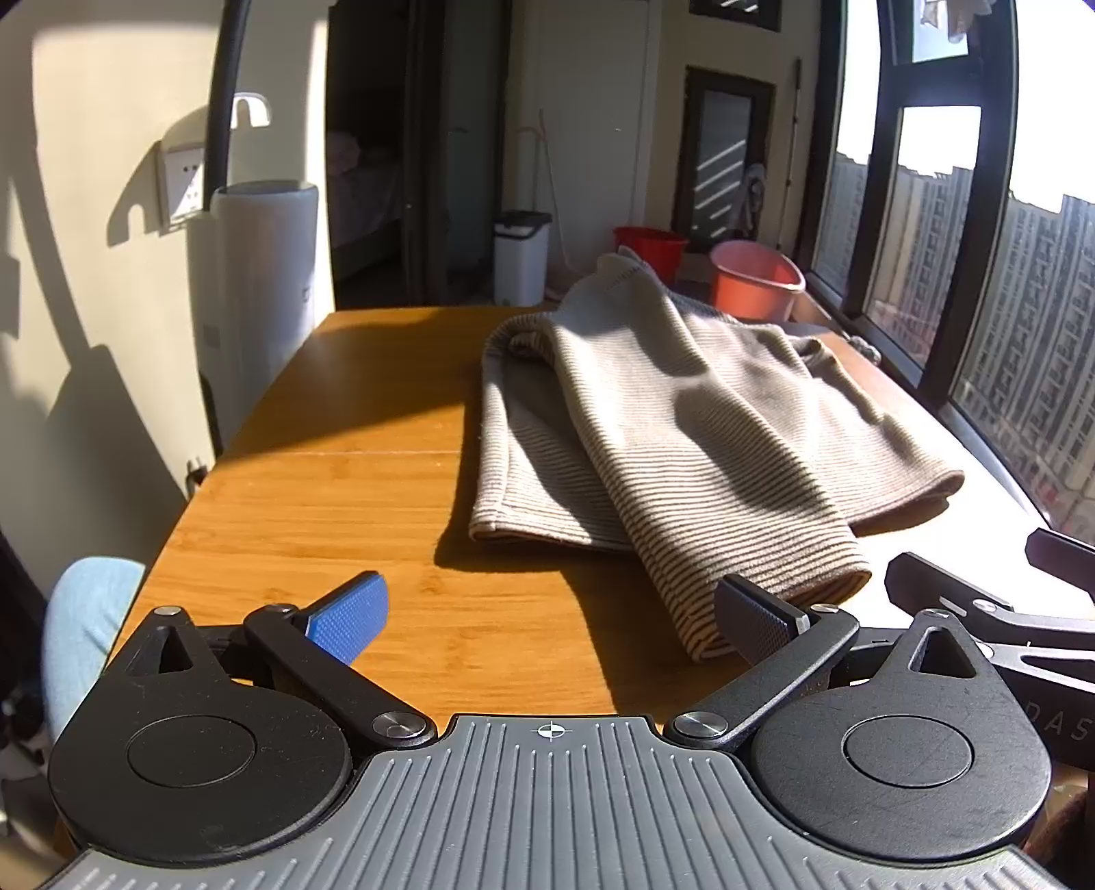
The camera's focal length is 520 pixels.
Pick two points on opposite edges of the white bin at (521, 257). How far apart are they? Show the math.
Physical size ~ 23.8 cm
Opposite edges: (492, 255), (547, 261)
Size in the image = sqrt((547 - 492)**2 + (261 - 255)**2) = 55 px
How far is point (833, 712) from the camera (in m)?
0.06
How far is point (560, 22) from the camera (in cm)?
184.2
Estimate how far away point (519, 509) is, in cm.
25.1
